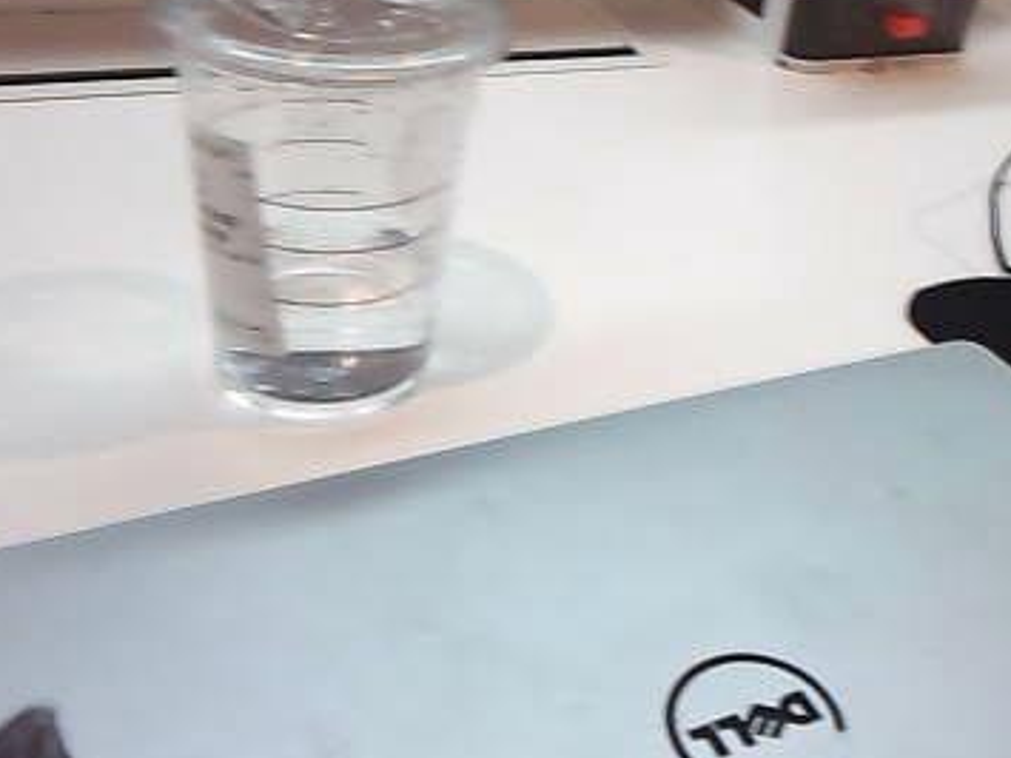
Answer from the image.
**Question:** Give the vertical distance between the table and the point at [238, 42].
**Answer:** 4.8 inches

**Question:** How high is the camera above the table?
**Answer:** 9.6 inches

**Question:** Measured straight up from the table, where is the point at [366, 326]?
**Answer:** 1.3 inches

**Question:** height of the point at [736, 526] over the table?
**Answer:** 0.8 inches

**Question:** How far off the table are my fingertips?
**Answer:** 6.6 inches

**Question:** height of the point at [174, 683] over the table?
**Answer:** 0.9 inches

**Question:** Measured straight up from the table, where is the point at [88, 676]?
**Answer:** 0.9 inches

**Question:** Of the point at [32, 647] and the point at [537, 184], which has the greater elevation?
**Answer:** The point at [32, 647]

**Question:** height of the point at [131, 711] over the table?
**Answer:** 0.9 inches

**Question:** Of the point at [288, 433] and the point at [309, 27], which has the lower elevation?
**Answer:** The point at [288, 433]

